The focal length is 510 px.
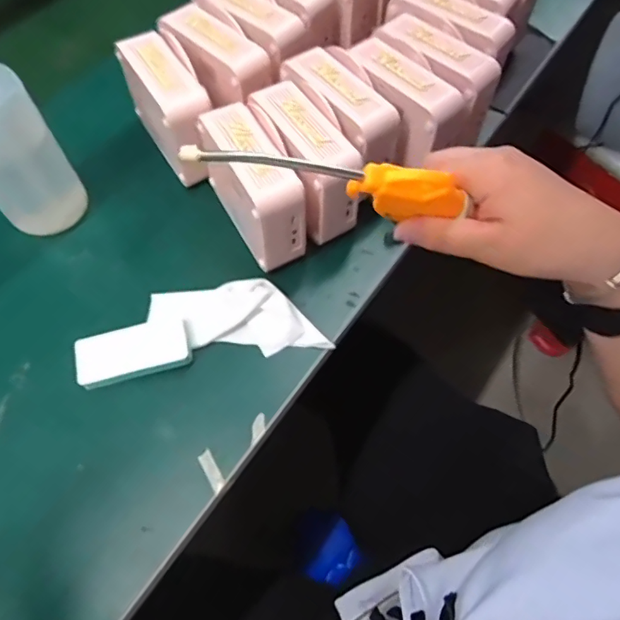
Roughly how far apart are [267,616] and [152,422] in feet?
1.22

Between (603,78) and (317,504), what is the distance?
0.83 meters

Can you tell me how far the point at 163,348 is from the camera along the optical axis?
1.406 feet

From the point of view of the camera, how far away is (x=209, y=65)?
0.49 metres

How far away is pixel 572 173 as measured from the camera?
2.991ft

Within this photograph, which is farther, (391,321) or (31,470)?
(391,321)

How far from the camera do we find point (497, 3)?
1.654ft

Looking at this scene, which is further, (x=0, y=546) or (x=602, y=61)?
(x=602, y=61)

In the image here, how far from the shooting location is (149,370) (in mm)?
422

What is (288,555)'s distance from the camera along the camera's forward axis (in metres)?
0.68

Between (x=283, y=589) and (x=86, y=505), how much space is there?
14.59 inches

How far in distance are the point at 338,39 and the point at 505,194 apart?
35.8cm

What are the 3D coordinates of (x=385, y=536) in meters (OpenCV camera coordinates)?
(0.104, 0.313, 0.702)

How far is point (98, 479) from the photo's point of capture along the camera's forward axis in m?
0.39

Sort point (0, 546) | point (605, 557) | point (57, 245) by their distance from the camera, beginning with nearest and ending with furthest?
1. point (605, 557)
2. point (0, 546)
3. point (57, 245)

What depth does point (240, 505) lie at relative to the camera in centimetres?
68.9

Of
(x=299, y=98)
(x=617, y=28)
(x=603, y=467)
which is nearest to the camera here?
(x=299, y=98)

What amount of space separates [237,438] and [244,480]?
32.1cm

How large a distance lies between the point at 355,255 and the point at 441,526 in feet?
1.43

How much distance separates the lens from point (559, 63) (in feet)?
2.77

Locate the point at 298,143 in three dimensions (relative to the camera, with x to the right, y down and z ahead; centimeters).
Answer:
(-1.0, -13.7, 41.8)

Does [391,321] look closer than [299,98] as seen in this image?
No

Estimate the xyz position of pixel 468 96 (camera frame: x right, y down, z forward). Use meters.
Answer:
(0.142, -0.191, 0.455)
